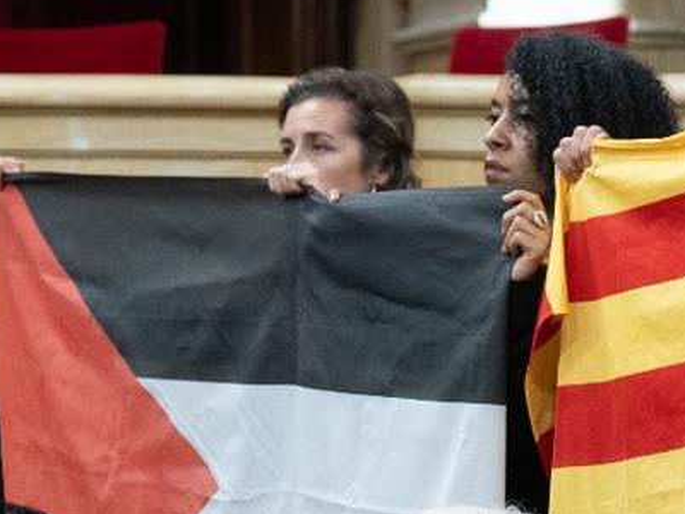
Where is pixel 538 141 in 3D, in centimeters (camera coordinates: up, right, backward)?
(17, 29, -496)

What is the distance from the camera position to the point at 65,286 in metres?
5.79

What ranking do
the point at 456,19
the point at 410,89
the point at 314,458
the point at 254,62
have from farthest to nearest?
1. the point at 254,62
2. the point at 456,19
3. the point at 410,89
4. the point at 314,458

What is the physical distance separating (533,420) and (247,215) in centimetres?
77

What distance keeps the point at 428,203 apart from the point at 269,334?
0.42 meters

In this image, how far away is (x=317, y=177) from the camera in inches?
219

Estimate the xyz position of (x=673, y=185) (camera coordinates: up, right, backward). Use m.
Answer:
(0.10, 0.46, -4.68)

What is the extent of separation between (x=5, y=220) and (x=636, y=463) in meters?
1.64

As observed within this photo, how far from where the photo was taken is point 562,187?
485cm

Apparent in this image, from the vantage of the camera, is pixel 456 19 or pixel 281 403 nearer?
pixel 281 403

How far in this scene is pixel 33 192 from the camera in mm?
5863

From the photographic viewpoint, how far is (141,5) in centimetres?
1245

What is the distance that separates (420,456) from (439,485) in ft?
0.21

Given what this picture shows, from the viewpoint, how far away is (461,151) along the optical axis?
760 cm

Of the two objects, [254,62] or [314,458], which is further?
[254,62]

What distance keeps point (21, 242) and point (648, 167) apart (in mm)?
1503

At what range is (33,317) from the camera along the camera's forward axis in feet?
19.1

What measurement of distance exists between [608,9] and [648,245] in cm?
480

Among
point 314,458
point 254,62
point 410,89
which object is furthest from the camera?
point 254,62

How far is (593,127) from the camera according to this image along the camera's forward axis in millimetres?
4846

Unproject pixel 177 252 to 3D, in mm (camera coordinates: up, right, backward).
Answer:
(7, -282, -5725)

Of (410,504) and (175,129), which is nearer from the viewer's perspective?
(410,504)

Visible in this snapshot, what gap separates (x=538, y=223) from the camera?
4950mm
